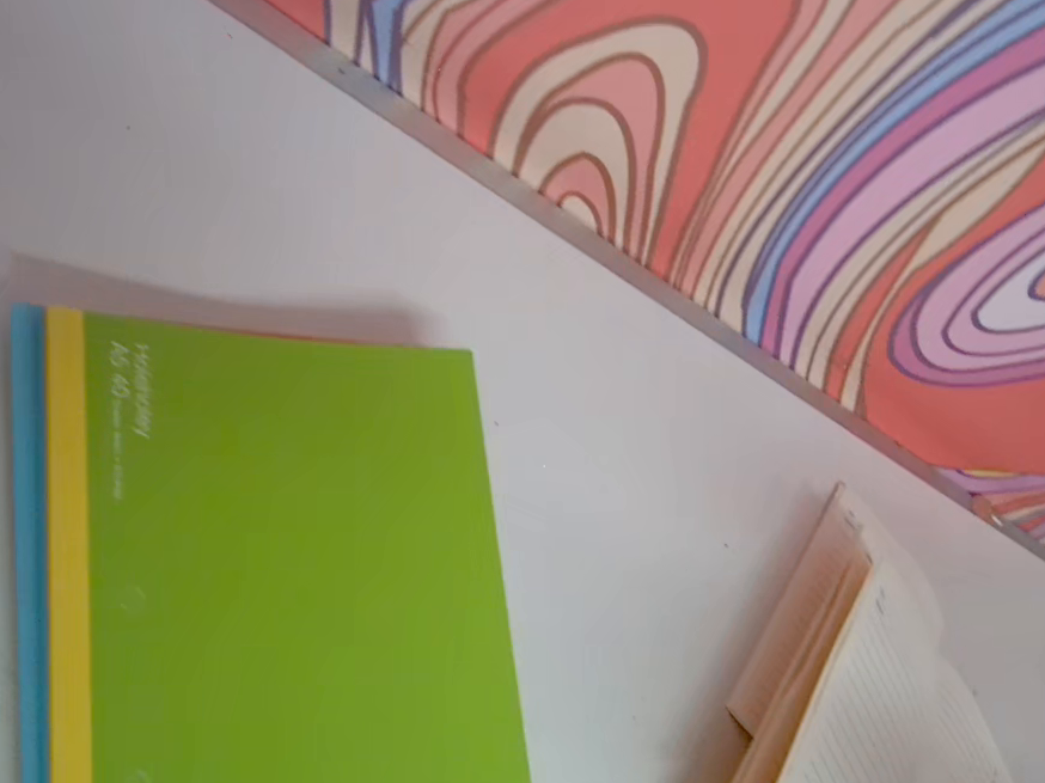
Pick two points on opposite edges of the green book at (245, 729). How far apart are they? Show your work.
Real span ≈ 15.3 cm
Edges: (22, 736), (520, 721)
Apparent span = √((520 − 22)² + (736 − 721)²) = 498 px
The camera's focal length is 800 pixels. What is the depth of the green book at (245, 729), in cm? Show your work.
Depth = focal length × real span / apparent span = 800 × 15.3 / 498 = 24.6 cm
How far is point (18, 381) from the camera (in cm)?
23.5
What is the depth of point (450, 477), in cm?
30.2
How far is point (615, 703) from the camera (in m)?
0.36
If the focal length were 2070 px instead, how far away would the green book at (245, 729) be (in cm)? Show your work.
Depth = focal length × real span / apparent span = 2070 × 15.3 / 498 = 63.6 cm
